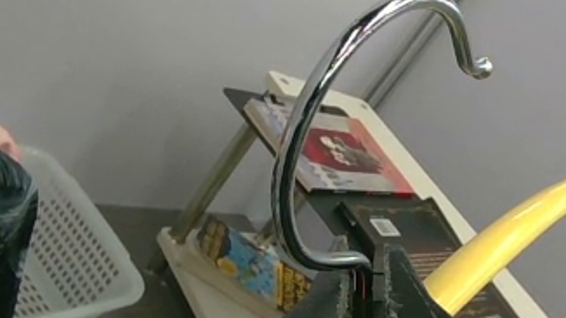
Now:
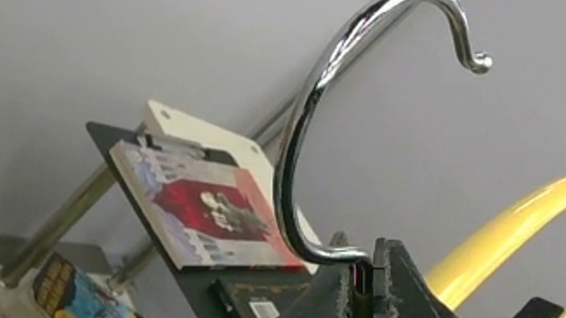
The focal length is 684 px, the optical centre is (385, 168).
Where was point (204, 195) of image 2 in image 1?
[323, 138]
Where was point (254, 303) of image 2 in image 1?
[373, 219]
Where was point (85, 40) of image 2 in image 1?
[213, 31]
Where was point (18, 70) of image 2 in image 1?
[164, 63]
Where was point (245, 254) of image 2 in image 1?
[362, 182]
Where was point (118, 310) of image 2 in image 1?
[267, 258]
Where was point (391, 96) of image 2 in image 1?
[481, 46]
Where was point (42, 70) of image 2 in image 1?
[183, 61]
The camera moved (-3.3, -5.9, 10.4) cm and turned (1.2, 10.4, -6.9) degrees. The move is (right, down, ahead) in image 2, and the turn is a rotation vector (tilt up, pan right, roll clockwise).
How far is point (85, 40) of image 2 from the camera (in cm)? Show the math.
Same point in image 1: (213, 31)
Lens distortion: small
Corrected for the turn = (213, 31) rotated by (-1.2, -10.4, 6.9) degrees = (93, 9)
Disparity in y = 9 − 40 = -31 px
Pixels from centre = 9 − 168 = -159 px
Depth = (focal length × move down − pixels from centre × move ahead) ÷ disparity = (684 × (-5.9) − (-159) × 10.4) ÷ (-31) = (-4035.6 − (-1653.6)) ÷ (-31) = -2382 ÷ (-31) = 76.8 cm
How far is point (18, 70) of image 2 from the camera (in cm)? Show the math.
Same point in image 1: (164, 63)
Lens distortion: small
Corrected for the turn = (164, 63) rotated by (-1.2, -10.4, 6.9) degrees = (33, 34)
Disparity in y = 34 − 70 = -36 px
Pixels from centre = 34 − 168 = -134 px
Depth = (focal length × move down − pixels from centre × move ahead) ÷ disparity = (684 × (-5.9) − (-134) × 10.4) ÷ (-36) = (-4035.6 − (-1393.6)) ÷ (-36) = -2642 ÷ (-36) = 73.4 cm
